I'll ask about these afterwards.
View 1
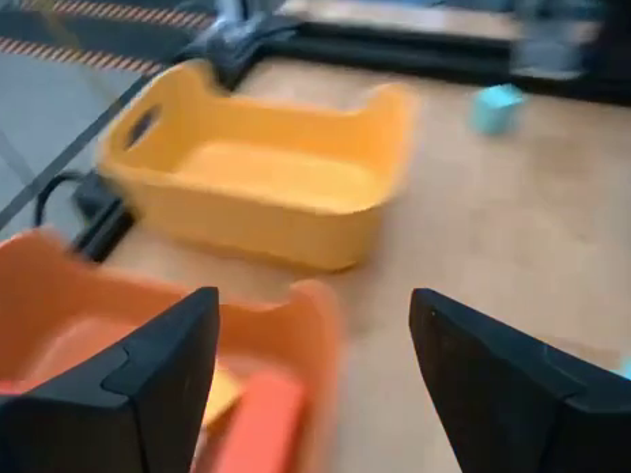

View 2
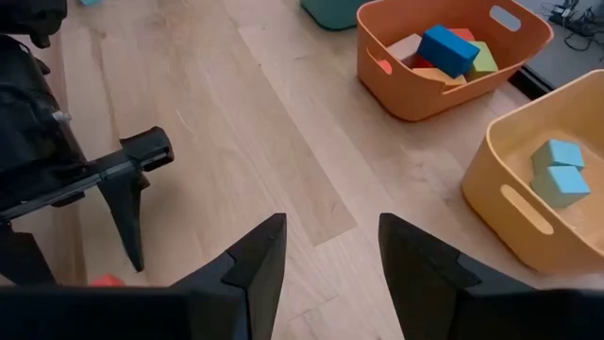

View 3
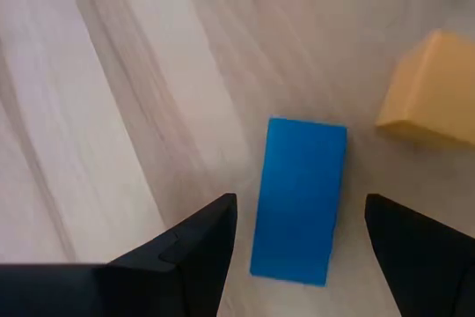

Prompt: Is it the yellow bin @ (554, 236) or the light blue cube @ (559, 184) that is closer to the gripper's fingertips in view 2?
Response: the yellow bin

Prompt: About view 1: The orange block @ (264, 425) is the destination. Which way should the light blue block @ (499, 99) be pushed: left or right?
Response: left

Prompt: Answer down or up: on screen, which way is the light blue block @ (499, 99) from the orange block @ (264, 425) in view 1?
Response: up

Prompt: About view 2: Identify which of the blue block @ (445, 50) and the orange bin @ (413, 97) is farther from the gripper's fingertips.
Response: the blue block

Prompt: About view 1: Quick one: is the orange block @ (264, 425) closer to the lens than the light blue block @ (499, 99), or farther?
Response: closer

